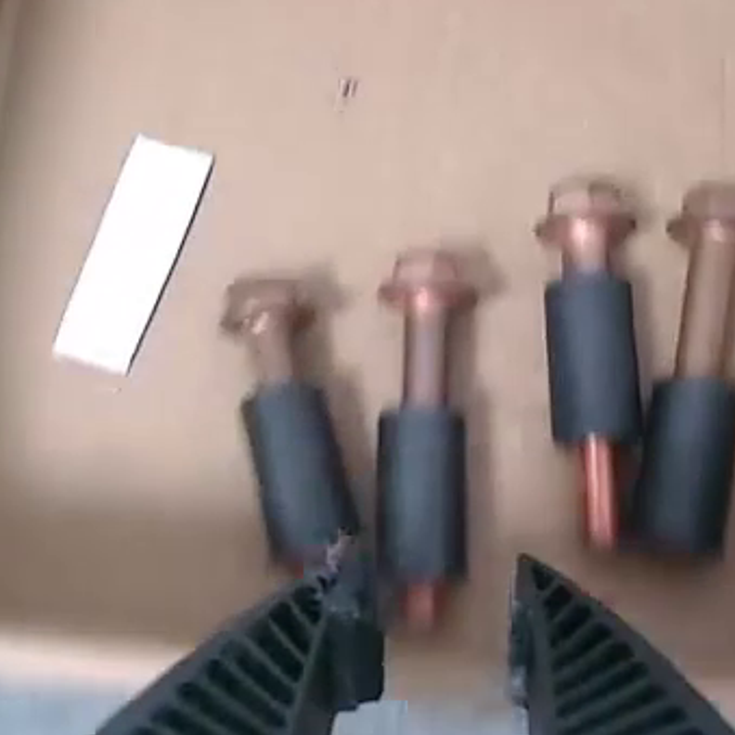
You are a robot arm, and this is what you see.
Prompt: how far is the cardboard box at (402, 33) from the white label at (135, 252) in real life
In millimeters, please.
Response: About 79 mm

Prompt: What's the end-to-end length of the white label, in millimeters?
Response: About 53 mm

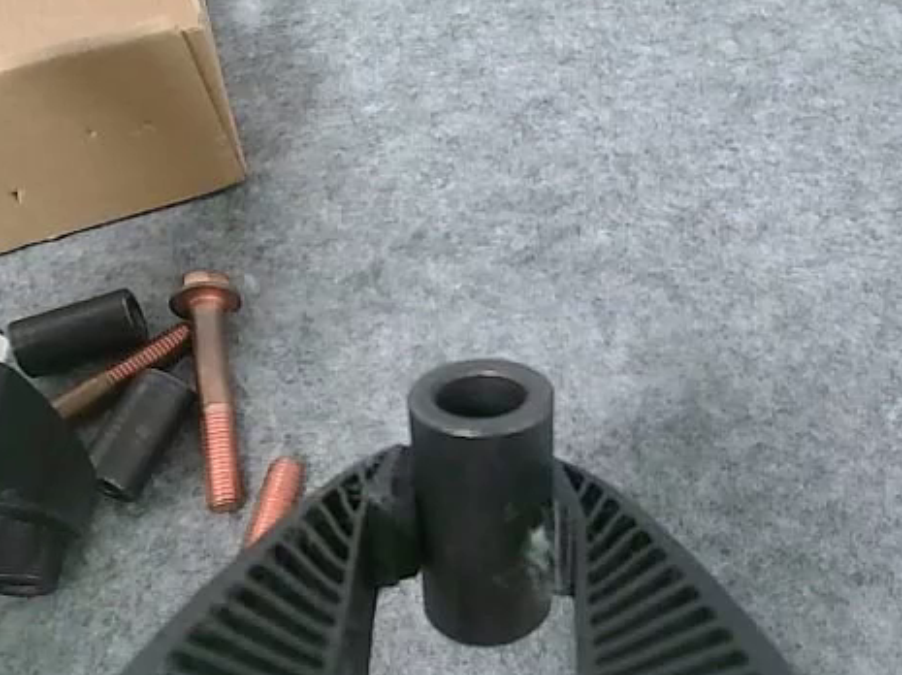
Prompt: What's the end-to-end length of the upright sleeve, in millimeters?
Response: About 42 mm

